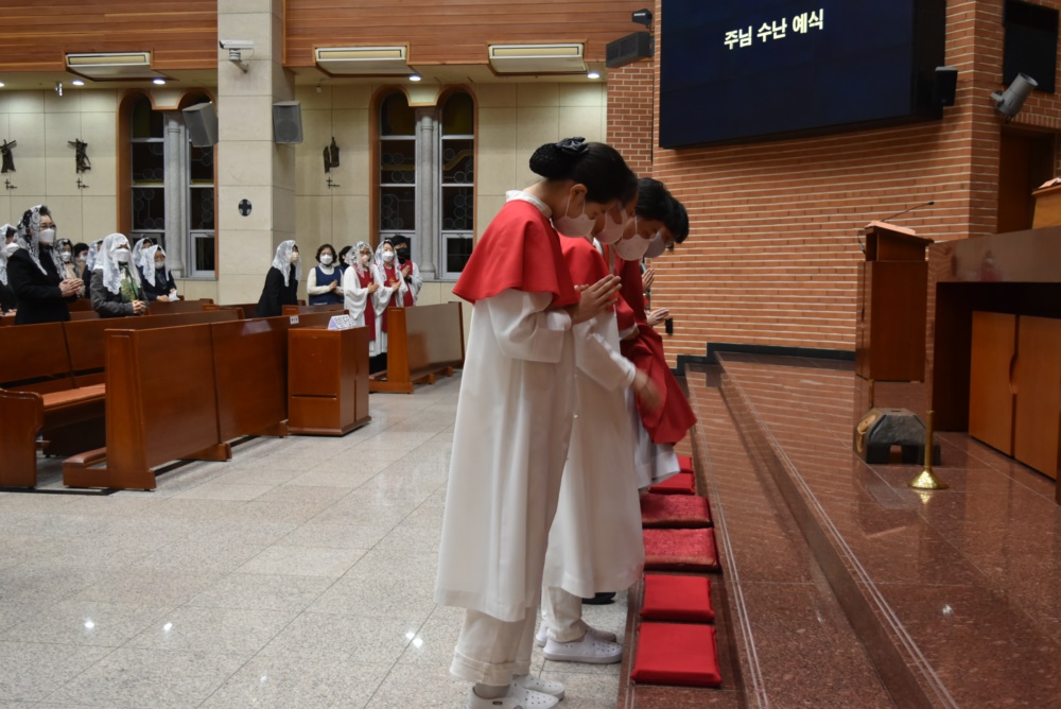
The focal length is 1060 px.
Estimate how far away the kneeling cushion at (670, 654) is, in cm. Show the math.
Opposite edges: (630, 672), (719, 672)
True size ~ 22.1 cm
Size in pixels = 719 - 630 = 89 px
Distance = focal length * true size / size in pixels = 1060 * 22.1 / 89 = 263.2 cm
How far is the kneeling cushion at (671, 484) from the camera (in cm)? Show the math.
Opposite edges: (649, 488), (695, 489)
True size ~ 22.0 cm
Size in pixels = sqrt((695 - 649)**2 + (489 - 488)**2) = 46 px
Distance = focal length * true size / size in pixels = 1060 * 22.0 / 46 = 507.0 cm
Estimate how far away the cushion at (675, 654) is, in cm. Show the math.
Opposite edges: (630, 673), (720, 673)
True size ~ 22.2 cm
Size in pixels = 720 - 630 = 90 px
Distance = focal length * true size / size in pixels = 1060 * 22.2 / 90 = 261.5 cm
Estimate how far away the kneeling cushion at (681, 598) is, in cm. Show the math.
Opposite edges: (640, 611), (714, 614)
True size ~ 21.8 cm
Size in pixels = sqrt((714 - 640)**2 + (614 - 611)**2) = 74 px
Distance = focal length * true size / size in pixels = 1060 * 21.8 / 74 = 312.3 cm
